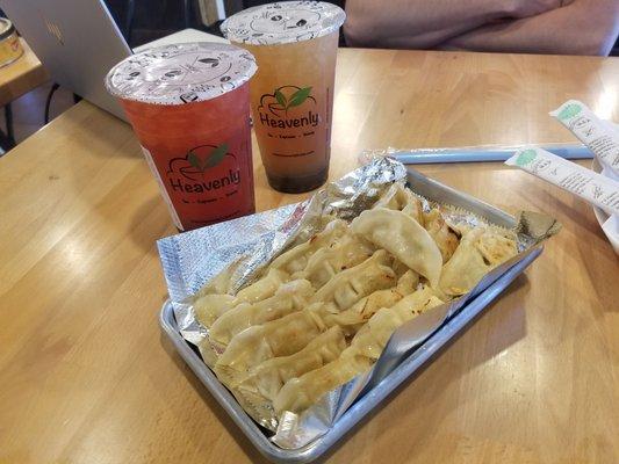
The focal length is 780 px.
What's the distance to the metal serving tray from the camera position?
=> It's 479 mm away.
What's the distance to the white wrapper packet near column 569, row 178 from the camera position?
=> I'd estimate 596 mm.
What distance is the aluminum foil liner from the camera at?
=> Close to 596 mm.
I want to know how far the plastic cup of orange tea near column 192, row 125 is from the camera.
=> It's roughly 542 mm from the lens.
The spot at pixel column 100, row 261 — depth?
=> 619 mm or so.
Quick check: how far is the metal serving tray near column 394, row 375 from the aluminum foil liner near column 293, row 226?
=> Roughly 163 mm.
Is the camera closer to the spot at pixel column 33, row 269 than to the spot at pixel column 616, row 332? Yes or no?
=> No.
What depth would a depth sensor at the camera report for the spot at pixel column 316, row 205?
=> It's 609 mm away.
